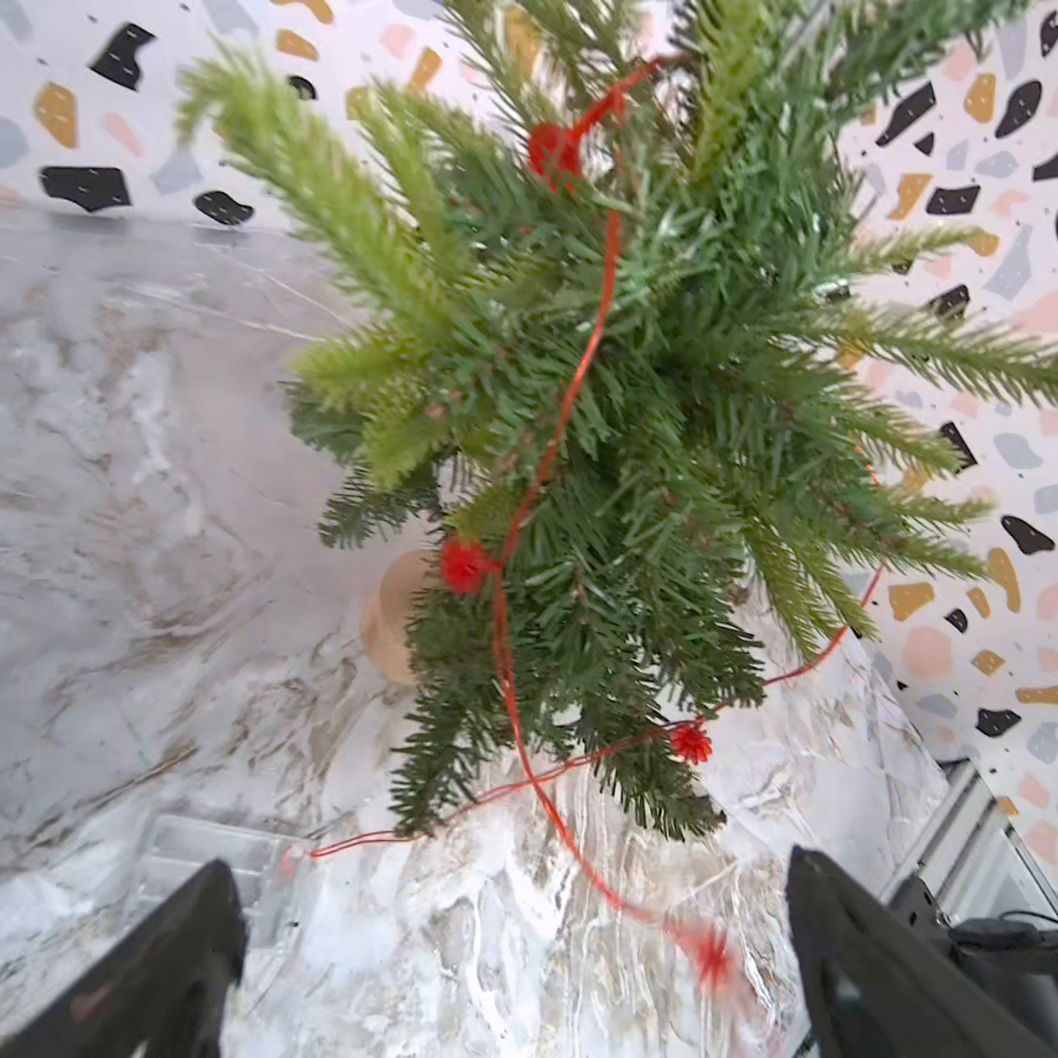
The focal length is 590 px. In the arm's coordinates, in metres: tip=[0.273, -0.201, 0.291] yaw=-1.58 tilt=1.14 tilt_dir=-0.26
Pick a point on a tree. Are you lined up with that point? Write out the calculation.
Tree: at (714, 494)
Where the gripper would land if it went straight down: (255, 958)
Offset right in the image ≈ 0.070 m
Offset up in the image ≈ 0.105 m
Image right, in the arm's axes = (cos(yaw), sin(yaw)) = (cos(-1.58), sin(-1.58)) = (-0.009, -1.000)
Image up, in the arm's axes = (-sin(yaw), cos(yaw)) = (1.000, -0.009)
Move = offset right · image right + offset up · image up = 0.070 · (-0.009, -1.000) + 0.105 · (1.000, -0.009) = (0.104, -0.071) m
Target = tip + move = (0.273, -0.201) + (0.104, -0.071) = (0.377, -0.272) m
Distance to move = √(0.104² + (-0.071)²) = 0.126 m
Lined up (within 0.02 m)? 0.126 ≥ 0.02, so no
